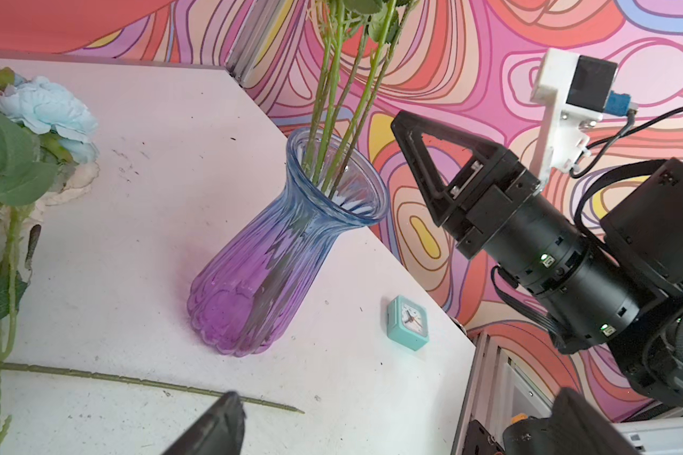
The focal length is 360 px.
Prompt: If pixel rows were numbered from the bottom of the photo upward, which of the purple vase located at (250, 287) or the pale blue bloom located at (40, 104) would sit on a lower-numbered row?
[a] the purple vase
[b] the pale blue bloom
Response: a

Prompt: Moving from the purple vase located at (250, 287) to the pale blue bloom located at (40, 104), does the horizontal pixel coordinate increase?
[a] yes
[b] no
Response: b

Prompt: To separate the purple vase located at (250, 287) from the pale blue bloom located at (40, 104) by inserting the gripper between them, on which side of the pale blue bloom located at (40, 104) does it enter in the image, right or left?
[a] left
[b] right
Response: b

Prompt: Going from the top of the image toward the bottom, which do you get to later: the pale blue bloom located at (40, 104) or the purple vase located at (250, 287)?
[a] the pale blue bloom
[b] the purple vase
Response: b

